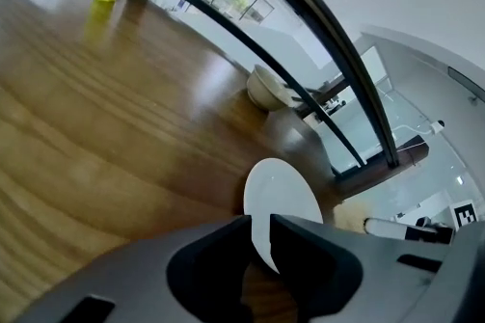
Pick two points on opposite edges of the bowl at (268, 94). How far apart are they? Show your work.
Physical span ~ 8.3 cm
Opposite edges: (250, 76), (282, 106)
Span in the image = sqrt((282 - 250)**2 + (106 - 76)**2) = 44 px
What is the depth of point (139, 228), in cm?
7.2
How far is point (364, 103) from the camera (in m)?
0.537
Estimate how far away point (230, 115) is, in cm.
21.1
